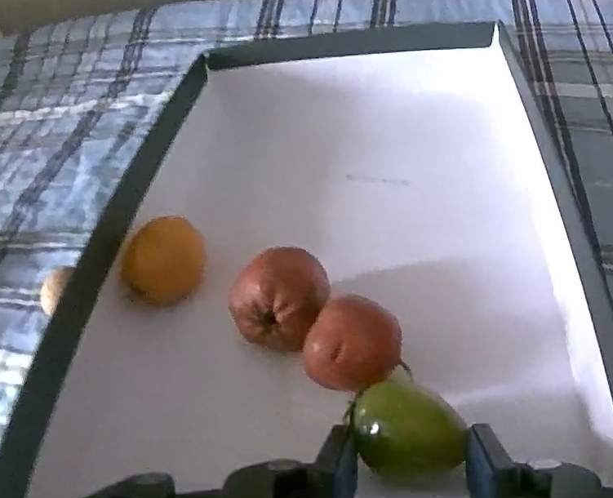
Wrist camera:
Which is nearer to us in this shot, the smooth yellow-orange fruit near 163,261 or the smaller near 351,341? The smaller, by the look of it.
Which one is farther, camera-wise: the larger near 277,298 or the spot at 600,460? The farther one is the larger near 277,298.
I need the depth offset of the spot at 37,315 relative to the spot at 133,463, please. Around 75 millimetres deeper.
Find the real distance, not the image one, between the smooth yellow-orange fruit near 163,261 and the larger near 277,298. roughly 59 millimetres
